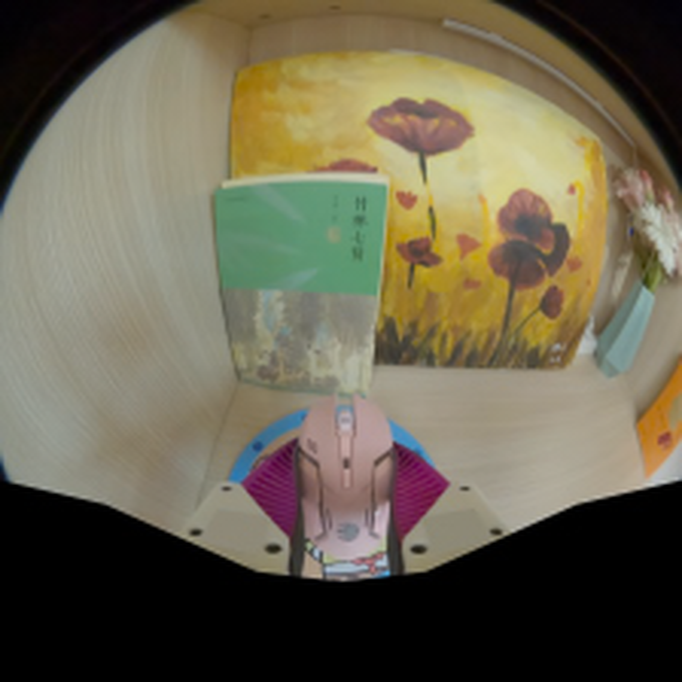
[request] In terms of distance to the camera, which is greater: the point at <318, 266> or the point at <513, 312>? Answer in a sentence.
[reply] When the point at <318, 266> and the point at <513, 312> are compared by camera distance, the farther is the point at <513, 312>.
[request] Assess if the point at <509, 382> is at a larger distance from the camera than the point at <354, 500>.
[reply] yes
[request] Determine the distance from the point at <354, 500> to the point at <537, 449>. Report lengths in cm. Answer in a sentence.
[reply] The Euclidean distance from the point at <354, 500> to the point at <537, 449> measures 27.2 cm.
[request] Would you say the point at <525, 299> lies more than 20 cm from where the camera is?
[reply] yes
